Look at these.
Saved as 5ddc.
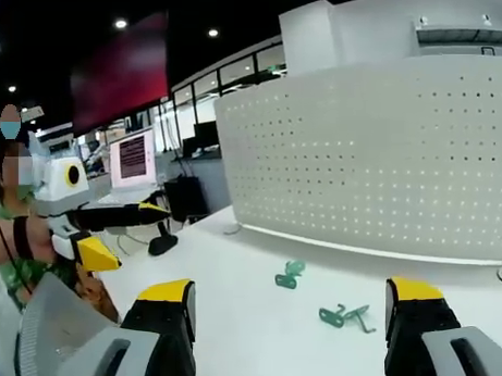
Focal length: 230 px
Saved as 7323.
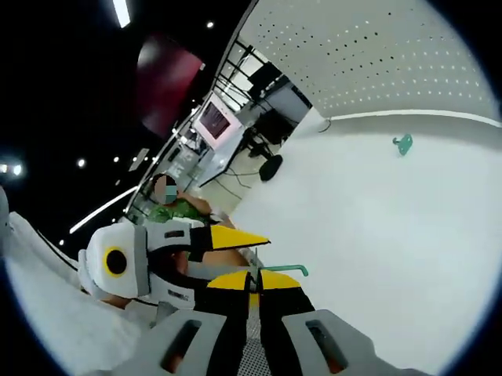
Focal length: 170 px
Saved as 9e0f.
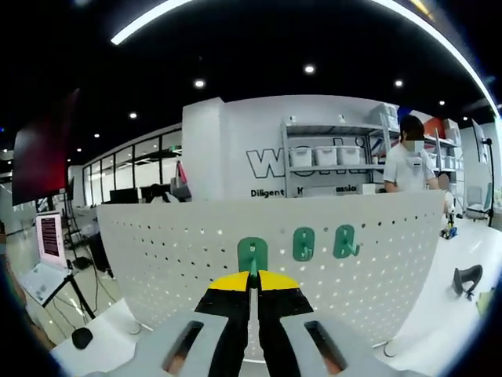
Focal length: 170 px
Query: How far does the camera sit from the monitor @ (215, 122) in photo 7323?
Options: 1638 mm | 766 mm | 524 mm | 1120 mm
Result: 766 mm
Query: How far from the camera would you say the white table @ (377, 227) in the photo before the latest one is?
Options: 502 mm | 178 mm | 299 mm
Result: 178 mm
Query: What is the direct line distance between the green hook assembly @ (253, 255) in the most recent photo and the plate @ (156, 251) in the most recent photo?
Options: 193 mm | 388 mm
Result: 193 mm
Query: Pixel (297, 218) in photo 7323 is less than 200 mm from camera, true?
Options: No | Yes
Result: No
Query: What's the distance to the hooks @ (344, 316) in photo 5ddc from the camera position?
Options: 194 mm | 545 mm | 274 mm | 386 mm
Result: 274 mm
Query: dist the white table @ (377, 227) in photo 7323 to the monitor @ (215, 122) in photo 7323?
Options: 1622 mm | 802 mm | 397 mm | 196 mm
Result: 802 mm
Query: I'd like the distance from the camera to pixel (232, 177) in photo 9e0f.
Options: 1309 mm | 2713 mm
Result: 2713 mm
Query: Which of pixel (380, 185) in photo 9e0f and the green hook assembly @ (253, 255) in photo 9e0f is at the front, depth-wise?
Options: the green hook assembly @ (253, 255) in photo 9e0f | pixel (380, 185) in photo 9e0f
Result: the green hook assembly @ (253, 255) in photo 9e0f
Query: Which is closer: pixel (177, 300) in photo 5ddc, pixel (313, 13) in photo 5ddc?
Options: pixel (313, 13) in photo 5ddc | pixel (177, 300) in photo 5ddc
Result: pixel (177, 300) in photo 5ddc
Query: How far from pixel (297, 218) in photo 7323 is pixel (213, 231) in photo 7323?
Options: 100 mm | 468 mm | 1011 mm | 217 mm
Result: 217 mm
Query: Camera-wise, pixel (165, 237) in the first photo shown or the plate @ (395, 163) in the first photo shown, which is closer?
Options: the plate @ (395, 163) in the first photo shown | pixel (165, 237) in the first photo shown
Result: the plate @ (395, 163) in the first photo shown
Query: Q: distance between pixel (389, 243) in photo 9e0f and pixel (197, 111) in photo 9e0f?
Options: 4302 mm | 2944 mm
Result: 2944 mm
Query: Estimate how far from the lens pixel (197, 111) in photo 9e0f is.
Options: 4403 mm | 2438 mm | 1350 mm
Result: 2438 mm
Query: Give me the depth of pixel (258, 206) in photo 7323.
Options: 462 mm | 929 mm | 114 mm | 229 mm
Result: 462 mm
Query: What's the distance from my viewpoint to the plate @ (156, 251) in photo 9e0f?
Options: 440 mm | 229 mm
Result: 229 mm
